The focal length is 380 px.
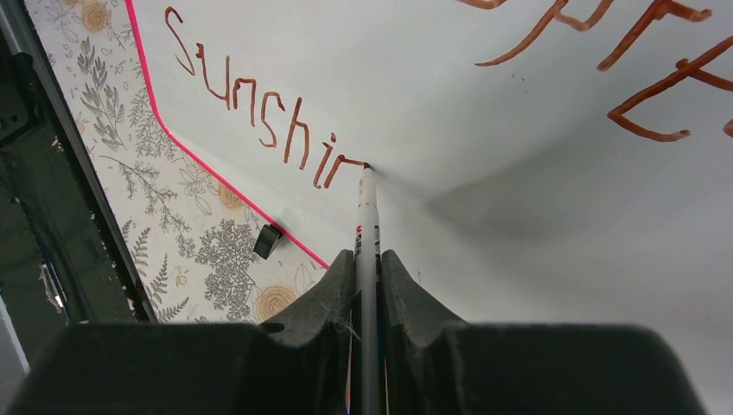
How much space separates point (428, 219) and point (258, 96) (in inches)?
4.45

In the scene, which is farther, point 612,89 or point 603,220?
point 603,220

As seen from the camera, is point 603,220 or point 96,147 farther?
point 96,147

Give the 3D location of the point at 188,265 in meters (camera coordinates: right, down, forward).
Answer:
(-0.159, 0.047, 0.325)

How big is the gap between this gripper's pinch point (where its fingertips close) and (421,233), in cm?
5.4

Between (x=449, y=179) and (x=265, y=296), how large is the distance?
0.695 ft

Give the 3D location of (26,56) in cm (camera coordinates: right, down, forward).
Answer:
(-32.7, -14.8, 35.2)

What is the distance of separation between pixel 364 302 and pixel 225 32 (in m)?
0.158

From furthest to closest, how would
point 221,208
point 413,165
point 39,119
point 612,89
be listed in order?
point 39,119, point 221,208, point 413,165, point 612,89

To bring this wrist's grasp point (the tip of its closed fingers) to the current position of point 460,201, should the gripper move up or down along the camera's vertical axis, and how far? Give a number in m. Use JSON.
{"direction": "up", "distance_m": 0.023}

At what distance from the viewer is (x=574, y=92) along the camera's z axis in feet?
0.373

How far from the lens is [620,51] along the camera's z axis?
0.333 ft

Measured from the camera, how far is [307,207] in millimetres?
246

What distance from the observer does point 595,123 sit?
0.116 m

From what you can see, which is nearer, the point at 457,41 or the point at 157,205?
the point at 457,41

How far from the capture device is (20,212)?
34.8 cm

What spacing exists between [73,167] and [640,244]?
0.430m

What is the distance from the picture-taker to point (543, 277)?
166mm

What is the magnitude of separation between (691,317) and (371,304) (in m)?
0.121

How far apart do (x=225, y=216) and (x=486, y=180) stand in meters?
0.241

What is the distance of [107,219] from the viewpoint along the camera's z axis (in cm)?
33.7

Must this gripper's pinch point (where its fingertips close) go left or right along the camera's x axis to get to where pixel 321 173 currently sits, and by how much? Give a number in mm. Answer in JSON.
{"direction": "left", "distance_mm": 27}

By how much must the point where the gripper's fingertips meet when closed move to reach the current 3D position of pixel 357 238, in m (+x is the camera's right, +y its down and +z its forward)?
(-0.004, -0.008, -0.003)

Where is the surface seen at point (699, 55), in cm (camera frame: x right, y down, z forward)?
(8.3, -4.0, 9.4)

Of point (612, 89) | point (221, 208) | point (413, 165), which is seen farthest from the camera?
point (221, 208)

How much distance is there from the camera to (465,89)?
0.133 metres

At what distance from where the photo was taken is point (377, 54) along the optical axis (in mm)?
145
